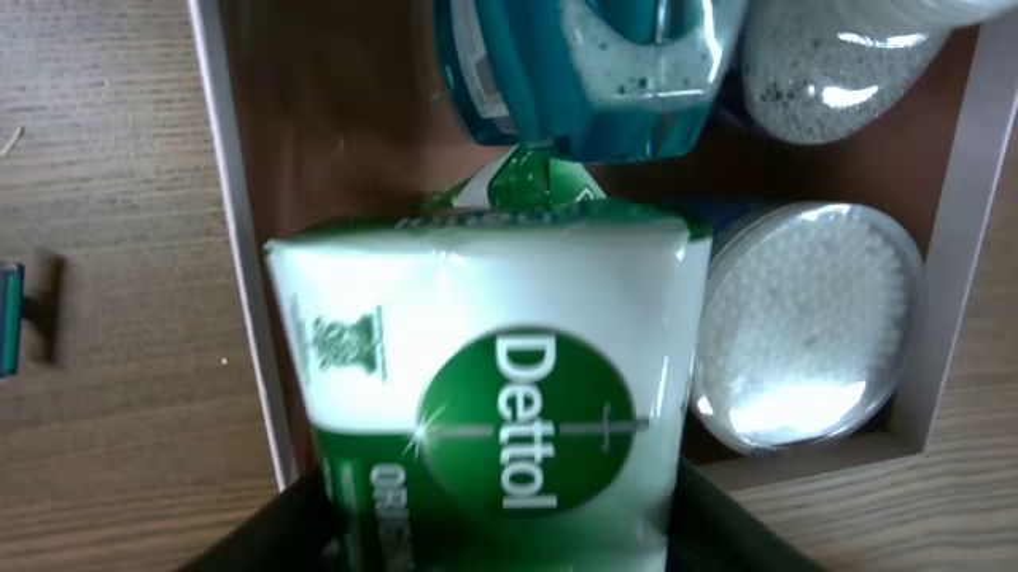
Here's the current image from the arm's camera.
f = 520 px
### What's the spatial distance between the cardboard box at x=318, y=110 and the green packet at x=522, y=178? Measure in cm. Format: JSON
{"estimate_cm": 10.4}

